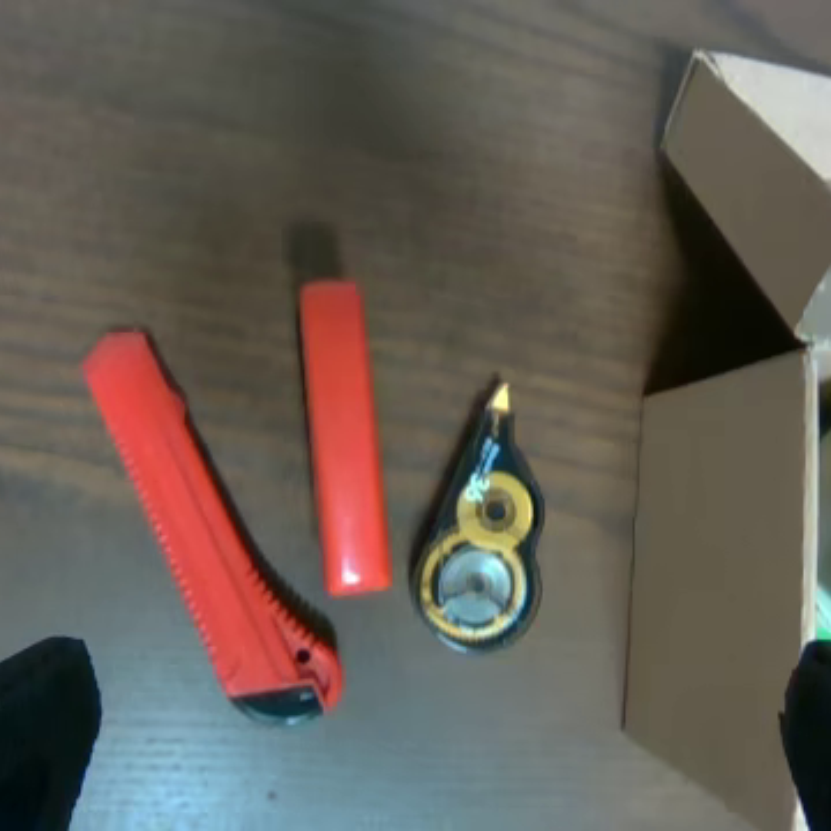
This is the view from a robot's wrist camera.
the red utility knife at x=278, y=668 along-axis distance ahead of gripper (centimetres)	12
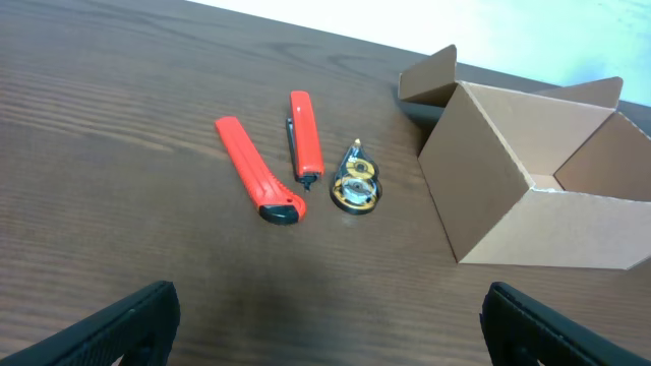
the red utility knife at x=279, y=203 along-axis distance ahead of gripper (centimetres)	16
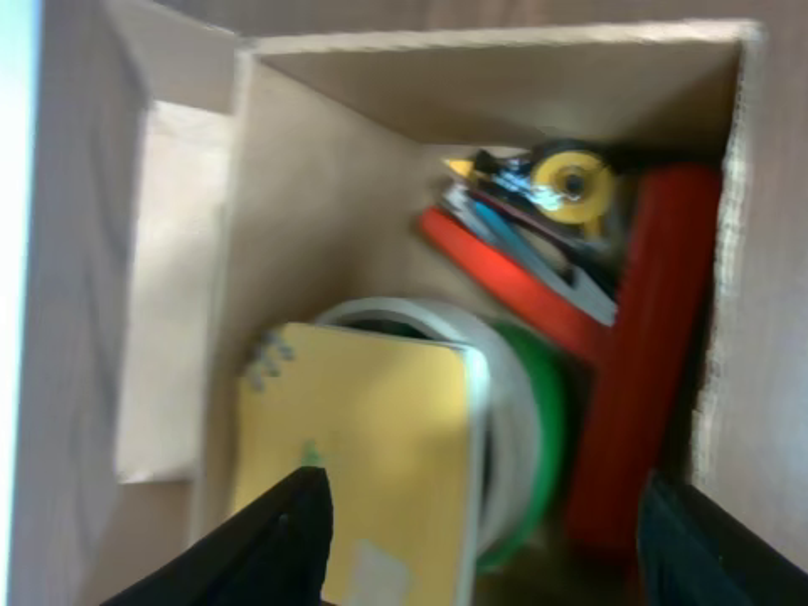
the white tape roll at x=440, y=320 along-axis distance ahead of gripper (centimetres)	7
